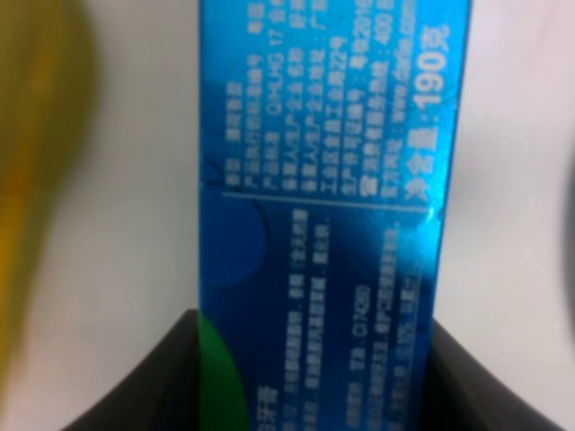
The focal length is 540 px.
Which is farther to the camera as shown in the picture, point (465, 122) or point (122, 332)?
point (122, 332)

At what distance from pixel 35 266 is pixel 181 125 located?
2.96 inches

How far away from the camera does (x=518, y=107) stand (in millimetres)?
163

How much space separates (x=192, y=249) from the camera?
19.4 cm

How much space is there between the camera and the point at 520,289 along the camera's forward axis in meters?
0.175

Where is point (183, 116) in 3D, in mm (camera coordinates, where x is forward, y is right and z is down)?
(184, -35, -35)

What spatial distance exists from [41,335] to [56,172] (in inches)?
2.69

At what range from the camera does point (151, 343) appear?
206 mm

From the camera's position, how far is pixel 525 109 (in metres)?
0.163

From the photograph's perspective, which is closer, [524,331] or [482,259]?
[524,331]

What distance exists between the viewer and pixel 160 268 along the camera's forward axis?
20.0cm

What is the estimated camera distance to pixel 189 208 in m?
0.191

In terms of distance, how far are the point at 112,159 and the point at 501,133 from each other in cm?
13.0

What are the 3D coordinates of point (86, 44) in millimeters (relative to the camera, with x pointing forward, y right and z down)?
(175, -64, -56)

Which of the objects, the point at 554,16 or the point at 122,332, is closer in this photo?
the point at 554,16

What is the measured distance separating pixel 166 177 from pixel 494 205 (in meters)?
0.110

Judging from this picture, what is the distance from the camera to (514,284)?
17.5 cm

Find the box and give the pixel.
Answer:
[323,179]
